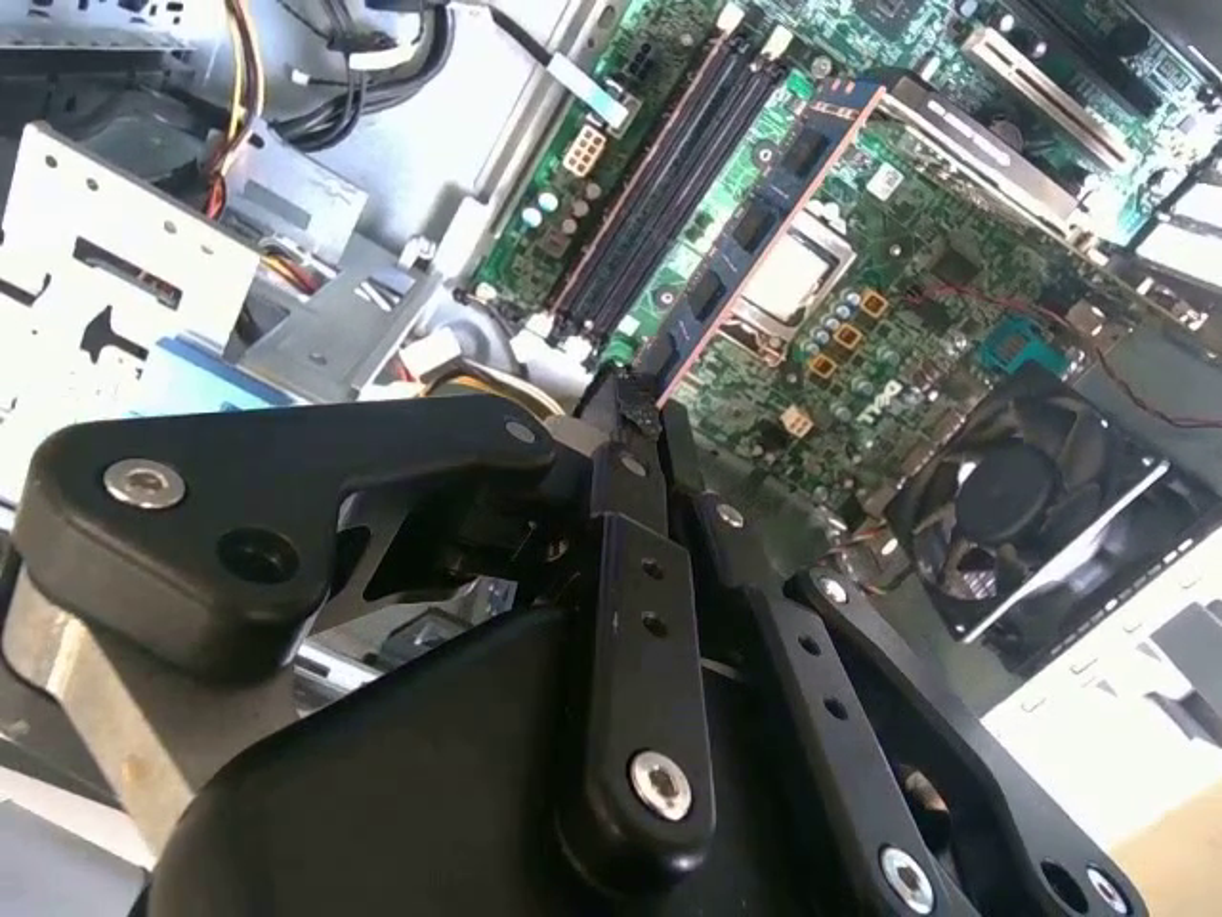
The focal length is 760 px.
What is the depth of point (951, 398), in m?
0.380
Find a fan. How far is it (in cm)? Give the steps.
Pixel: (1012, 505)
Opposite edges: (944, 622), (1121, 432)
Apparent size = √((1121 − 944)² + (622 − 432)²) = 260 px
Physical size ≈ 9.2 cm
Depth = focal length × physical size ÷ apparent size = 760 × 9.2 ÷ 260 = 26.9 cm
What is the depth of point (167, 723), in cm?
6.2
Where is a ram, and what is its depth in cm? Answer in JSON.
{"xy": [764, 218], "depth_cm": 16.0}
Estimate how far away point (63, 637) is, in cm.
6.7
